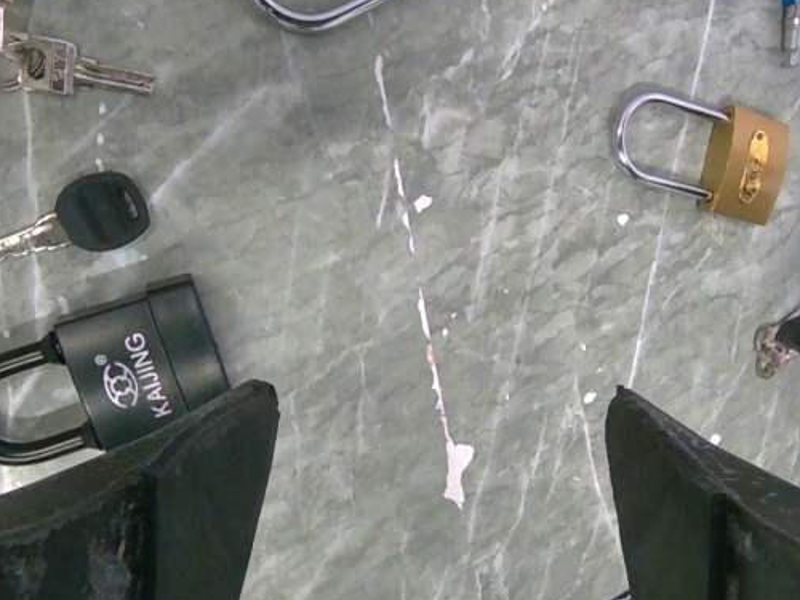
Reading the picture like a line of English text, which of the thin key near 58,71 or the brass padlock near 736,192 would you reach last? The brass padlock.
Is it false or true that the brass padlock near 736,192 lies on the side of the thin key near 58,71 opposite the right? False.
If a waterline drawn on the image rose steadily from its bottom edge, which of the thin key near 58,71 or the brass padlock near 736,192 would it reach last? The thin key.
